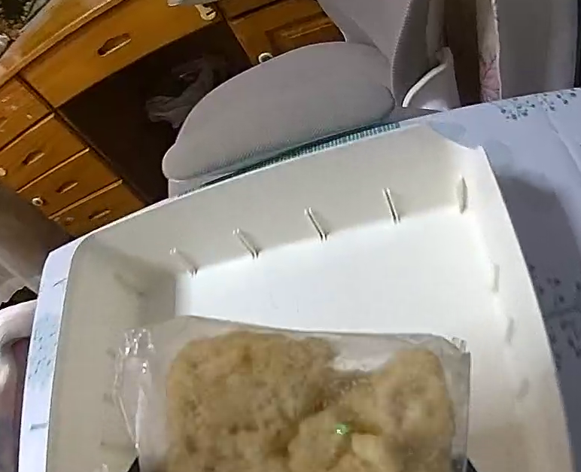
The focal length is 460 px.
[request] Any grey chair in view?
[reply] Yes
